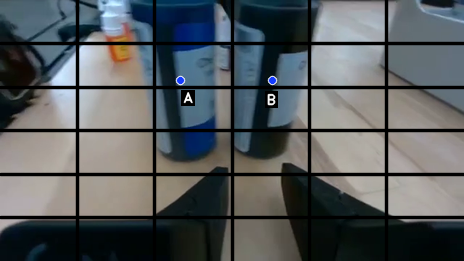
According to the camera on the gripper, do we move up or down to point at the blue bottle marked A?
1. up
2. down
1.
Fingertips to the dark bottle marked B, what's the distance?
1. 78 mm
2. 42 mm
2.
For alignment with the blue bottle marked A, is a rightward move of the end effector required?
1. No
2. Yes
1.
